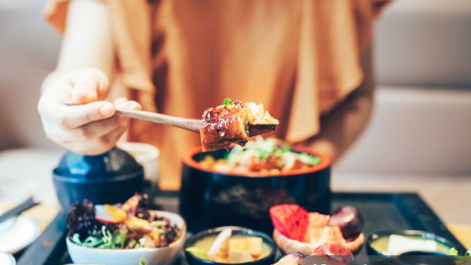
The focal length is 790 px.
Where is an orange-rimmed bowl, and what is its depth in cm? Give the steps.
Pixel: (249, 192)
Endpoints: (179, 197), (330, 186)
Span in pixels = √((330 - 179)² + (197 - 186)²) = 151 px
Physical span ≈ 17.9 cm
Distance = focal length × physical span / span in pixels = 790 × 17.9 / 151 = 93.6 cm
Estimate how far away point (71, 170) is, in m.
0.92
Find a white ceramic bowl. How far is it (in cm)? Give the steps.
Pixel: (133, 255)
Endpoints: (73, 261), (182, 243)
Span in pixels = √((182 - 73)² + (261 - 243)²) = 110 px
Physical span ≈ 11.4 cm
Distance = focal length × physical span / span in pixels = 790 × 11.4 / 110 = 81.9 cm
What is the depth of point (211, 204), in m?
0.94
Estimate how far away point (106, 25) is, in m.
1.28
